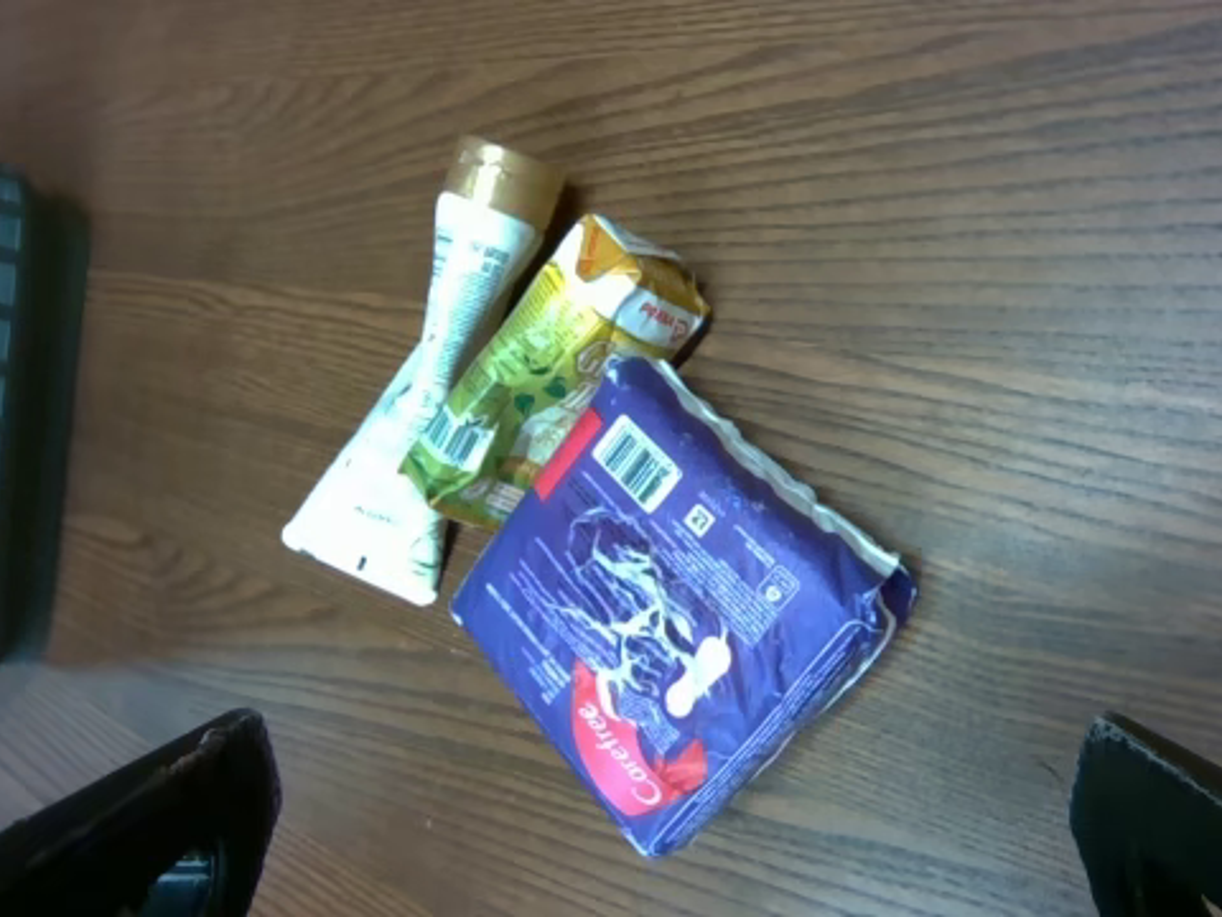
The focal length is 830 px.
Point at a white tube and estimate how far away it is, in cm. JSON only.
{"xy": [367, 531], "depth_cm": 36.7}
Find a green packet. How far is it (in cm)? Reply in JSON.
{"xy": [612, 301], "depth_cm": 29.9}
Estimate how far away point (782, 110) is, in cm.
33.1
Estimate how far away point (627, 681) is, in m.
0.28
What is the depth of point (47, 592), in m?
0.57
